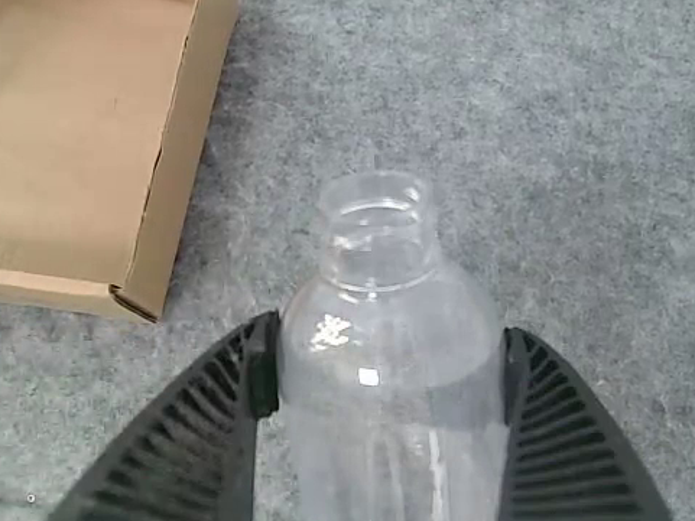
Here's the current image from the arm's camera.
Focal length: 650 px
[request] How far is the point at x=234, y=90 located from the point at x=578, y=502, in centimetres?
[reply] 25.5 cm
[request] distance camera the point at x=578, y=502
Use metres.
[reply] 0.087 m
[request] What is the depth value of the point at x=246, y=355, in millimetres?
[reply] 122 mm
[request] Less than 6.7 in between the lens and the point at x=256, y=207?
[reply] no
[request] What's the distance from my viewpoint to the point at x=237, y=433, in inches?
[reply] 4.1 in
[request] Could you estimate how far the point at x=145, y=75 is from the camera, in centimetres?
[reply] 30.0 cm
